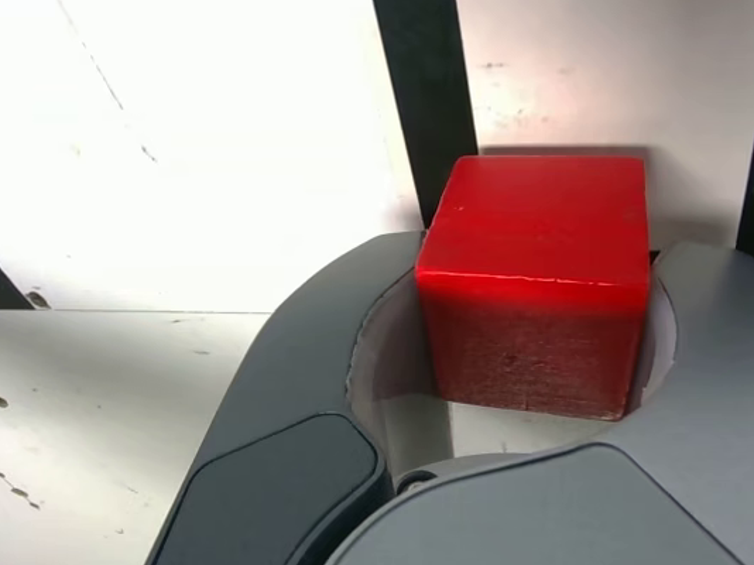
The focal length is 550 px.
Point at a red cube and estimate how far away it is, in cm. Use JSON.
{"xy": [538, 277], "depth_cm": 9.5}
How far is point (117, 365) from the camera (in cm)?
23.1
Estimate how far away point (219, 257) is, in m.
0.177
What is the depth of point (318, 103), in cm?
13.6
